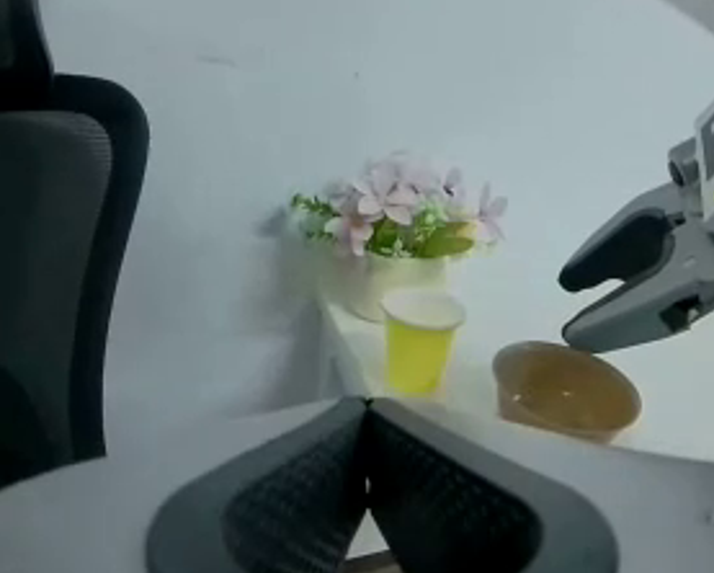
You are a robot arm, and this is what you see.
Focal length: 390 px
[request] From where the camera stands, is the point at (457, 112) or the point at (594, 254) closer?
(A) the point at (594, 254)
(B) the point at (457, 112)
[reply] A
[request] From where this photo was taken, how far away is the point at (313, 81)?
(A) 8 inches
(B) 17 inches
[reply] B
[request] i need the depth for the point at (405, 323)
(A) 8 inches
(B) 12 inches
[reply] B
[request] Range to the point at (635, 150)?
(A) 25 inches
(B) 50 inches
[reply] A
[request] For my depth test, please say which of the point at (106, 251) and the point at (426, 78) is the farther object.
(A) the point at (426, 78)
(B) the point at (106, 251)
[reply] A
